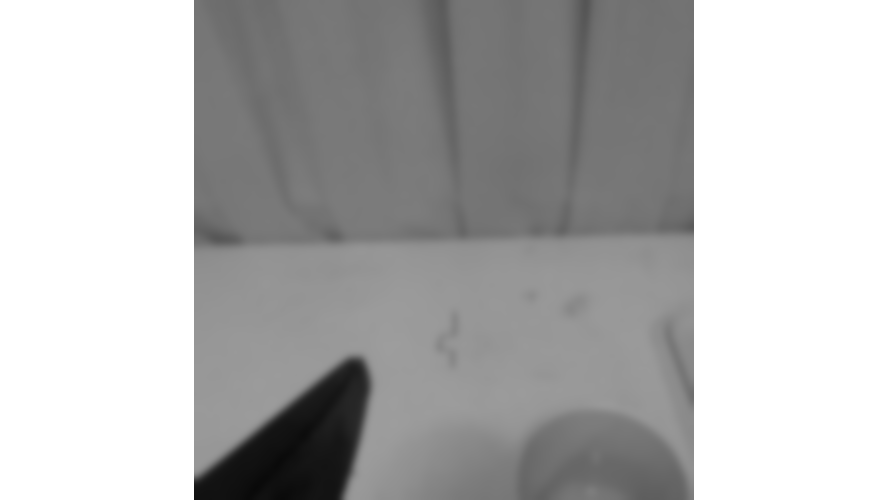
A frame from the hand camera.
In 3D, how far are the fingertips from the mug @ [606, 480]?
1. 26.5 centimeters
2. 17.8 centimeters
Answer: 1.
